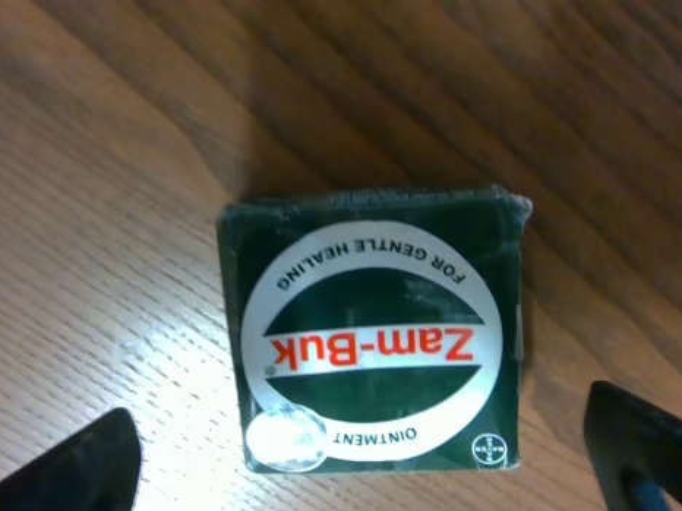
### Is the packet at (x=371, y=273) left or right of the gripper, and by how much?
Right: 0.5 cm.

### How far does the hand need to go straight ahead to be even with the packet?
~1.9 cm.

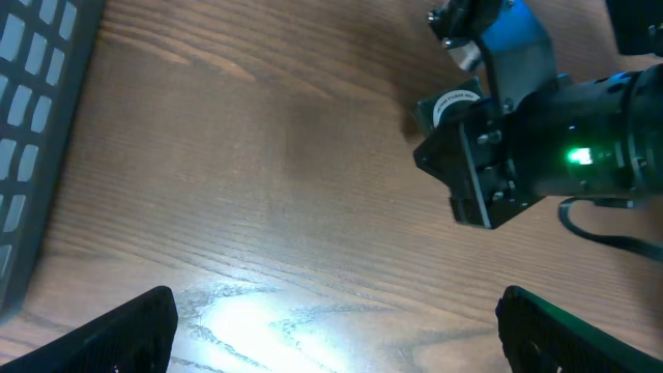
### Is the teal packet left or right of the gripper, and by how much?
Right: 9.2 cm.

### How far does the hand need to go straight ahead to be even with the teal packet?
~23.1 cm.

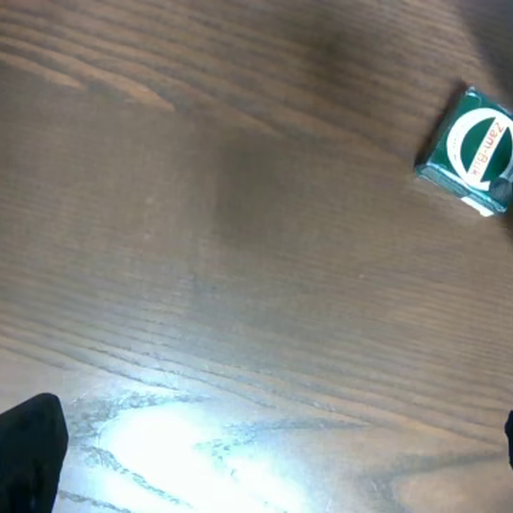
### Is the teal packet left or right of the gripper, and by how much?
Right: 12.9 cm.

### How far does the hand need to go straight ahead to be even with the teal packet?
~23.6 cm.

